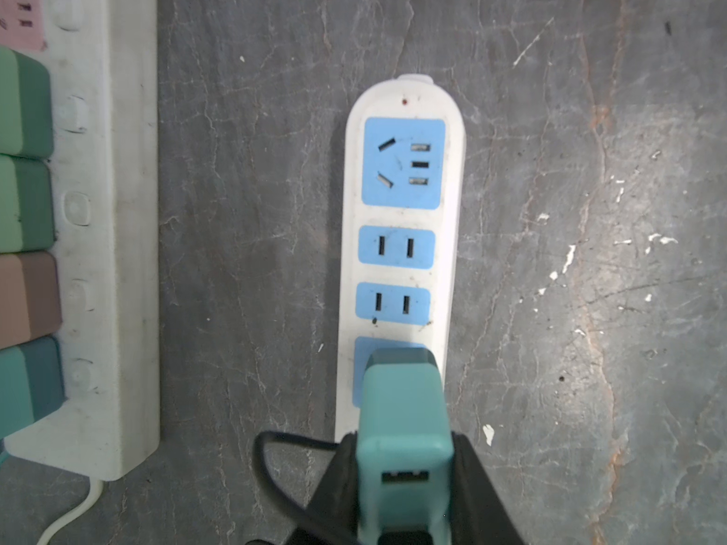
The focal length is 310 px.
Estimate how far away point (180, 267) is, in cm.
18.7
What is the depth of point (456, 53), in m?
0.149
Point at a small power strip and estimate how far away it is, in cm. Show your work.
Location: (405, 144)
Edge pixels: (342, 256), (455, 260)
Apparent span = sqrt((455 - 342)**2 + (260 - 256)**2) = 113 px
True span ~ 5.0 cm
Depth = focal length * true span / apparent span = 310 * 5.0 / 113 = 13.7 cm
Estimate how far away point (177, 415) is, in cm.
20.3
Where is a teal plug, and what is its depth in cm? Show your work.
Location: (405, 441)
Edge pixels: (356, 446), (453, 446)
Apparent span = 453 - 356 = 97 px
True span ~ 2.5 cm
Depth = focal length * true span / apparent span = 310 * 2.5 / 97 = 8.0 cm
